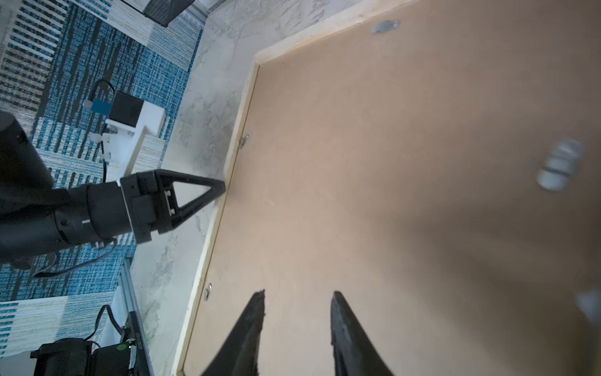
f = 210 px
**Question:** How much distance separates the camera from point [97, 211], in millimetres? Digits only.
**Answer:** 210

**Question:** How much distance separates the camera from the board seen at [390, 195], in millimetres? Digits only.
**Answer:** 159

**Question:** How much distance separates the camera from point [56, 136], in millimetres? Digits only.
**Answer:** 504

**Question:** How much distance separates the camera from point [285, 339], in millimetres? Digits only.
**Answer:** 192

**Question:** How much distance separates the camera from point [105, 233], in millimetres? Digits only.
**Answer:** 217

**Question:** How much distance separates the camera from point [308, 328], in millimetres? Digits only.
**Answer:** 180

